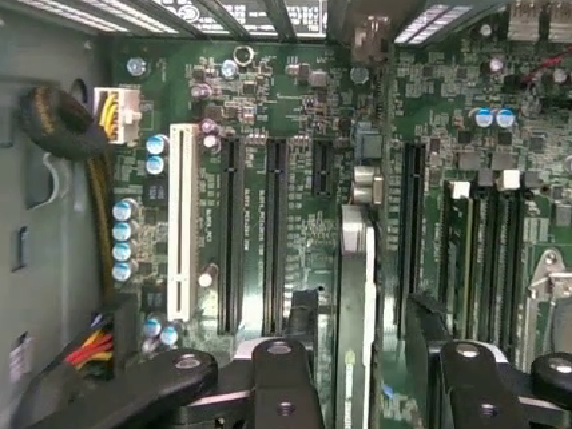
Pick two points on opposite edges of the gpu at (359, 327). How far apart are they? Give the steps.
Actual size ≈ 1.2 cm
Edges: (338, 327), (374, 328)
Apparent size = √((374 - 338)² + (328 - 327)²) = 36 px
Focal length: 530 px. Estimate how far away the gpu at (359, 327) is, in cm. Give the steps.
Distance from the camera = focal length × actual size / apparent size = 530 × 1.2 / 36 = 17.7 cm
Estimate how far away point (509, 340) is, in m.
0.246
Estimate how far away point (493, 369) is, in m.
0.099
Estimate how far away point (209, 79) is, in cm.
23.7
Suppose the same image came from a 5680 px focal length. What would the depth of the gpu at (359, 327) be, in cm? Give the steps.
Distance from the camera = focal length × actual size / apparent size = 5680 × 1.2 / 36 = 189.3 cm
